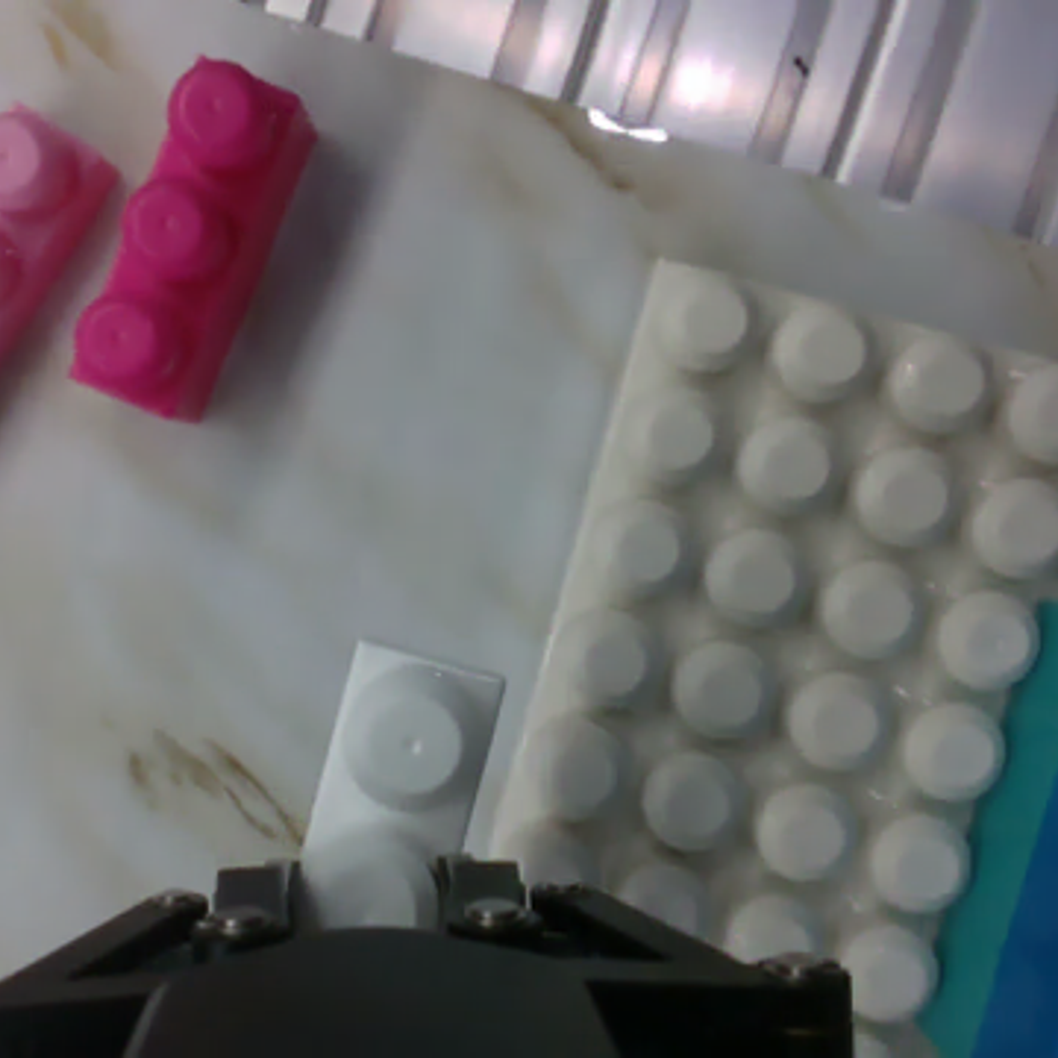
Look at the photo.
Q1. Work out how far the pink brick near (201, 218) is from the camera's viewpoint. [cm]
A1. It's roughly 34.0 cm from the lens.

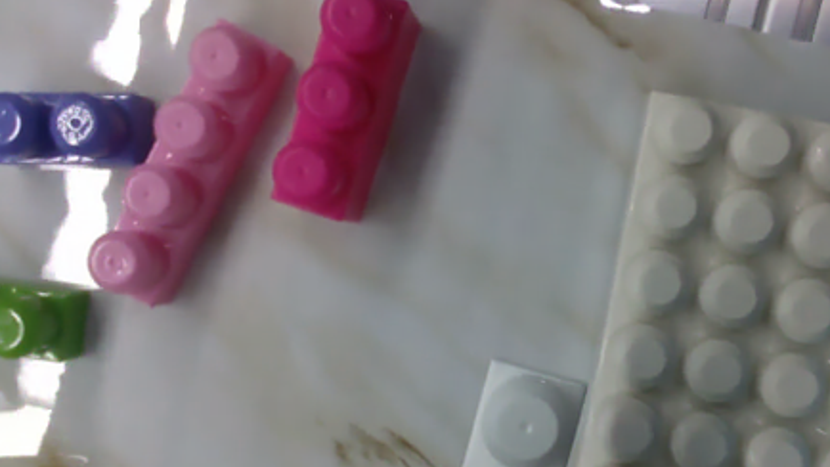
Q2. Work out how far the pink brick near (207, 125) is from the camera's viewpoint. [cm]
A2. It's roughly 35.7 cm from the lens.

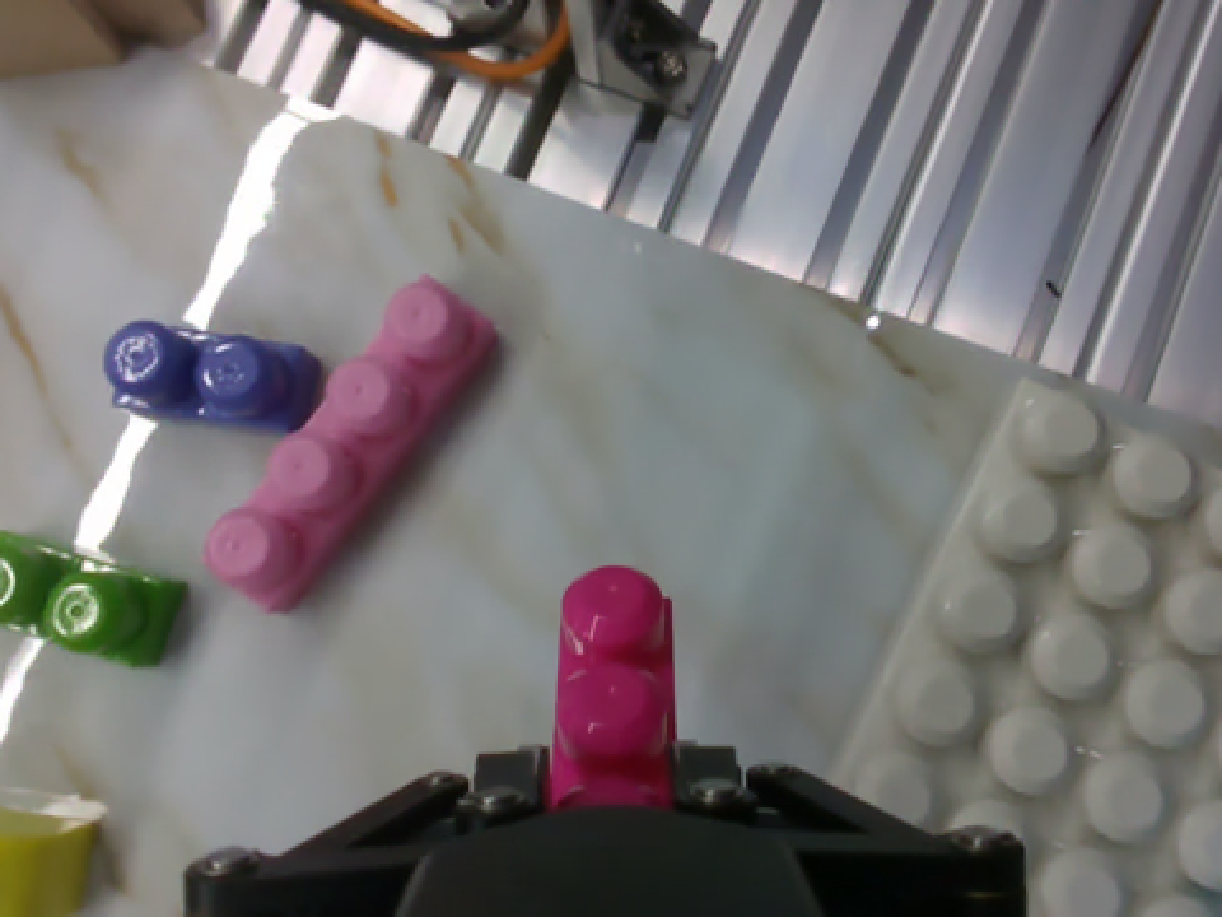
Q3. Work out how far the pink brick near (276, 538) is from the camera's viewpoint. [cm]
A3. It's roughly 37.6 cm from the lens.

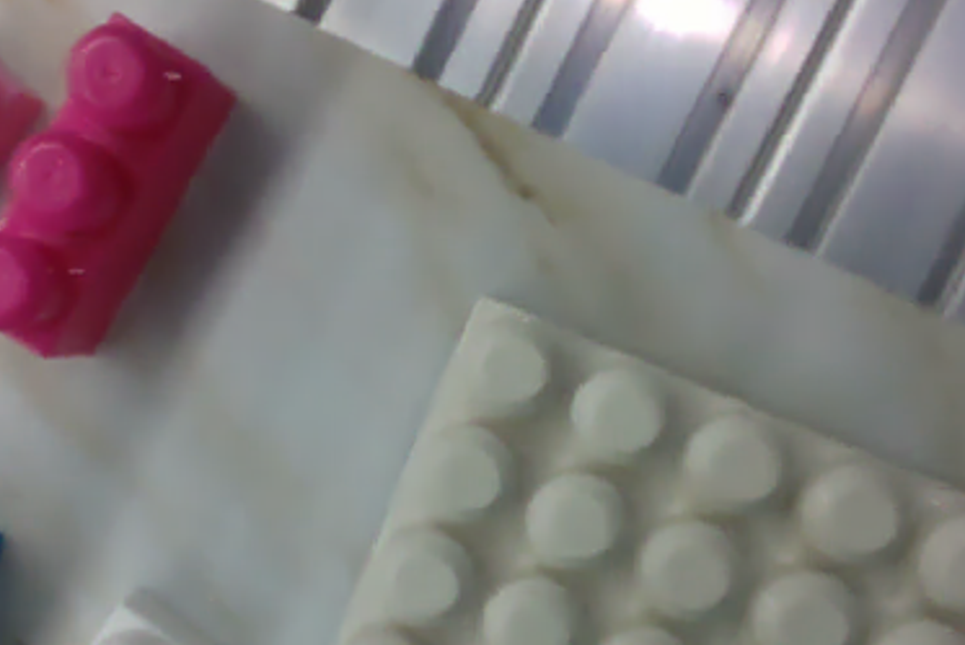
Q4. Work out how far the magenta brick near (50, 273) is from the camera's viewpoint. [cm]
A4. It's roughly 31.6 cm from the lens.

